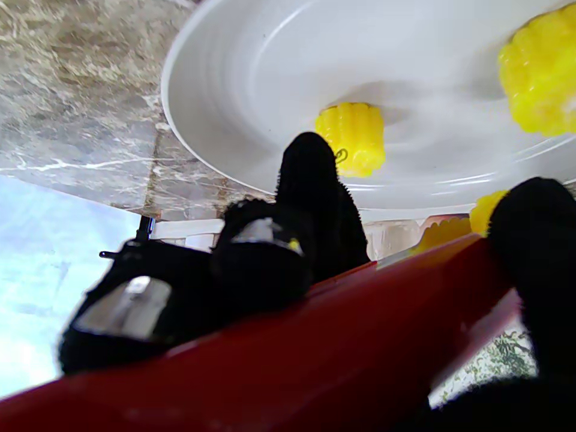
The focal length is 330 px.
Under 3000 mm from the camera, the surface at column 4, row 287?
yes

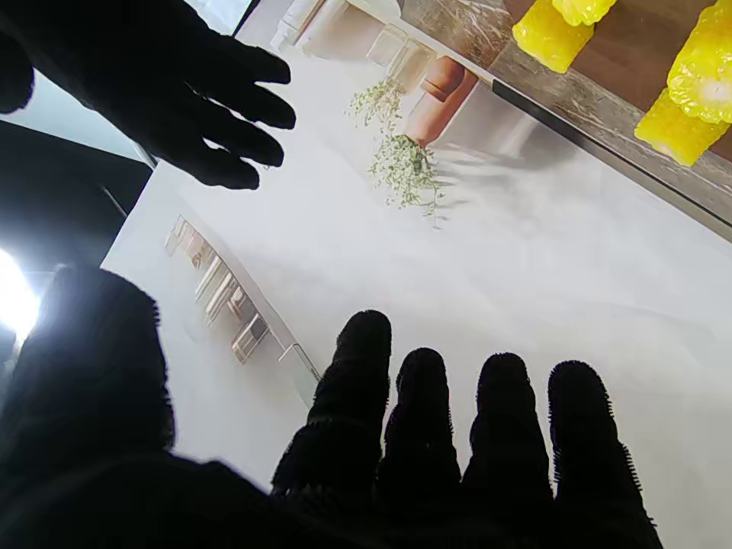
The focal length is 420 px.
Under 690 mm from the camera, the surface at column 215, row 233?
no

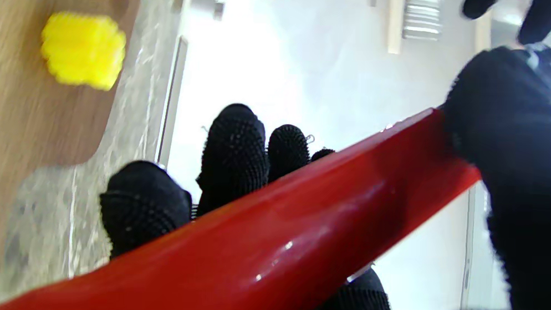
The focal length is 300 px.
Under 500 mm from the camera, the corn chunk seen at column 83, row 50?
yes

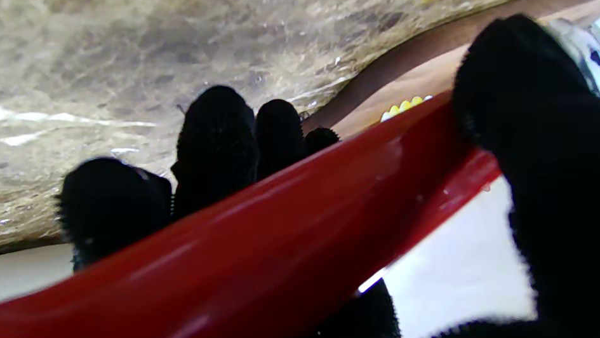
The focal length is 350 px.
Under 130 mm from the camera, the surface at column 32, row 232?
no

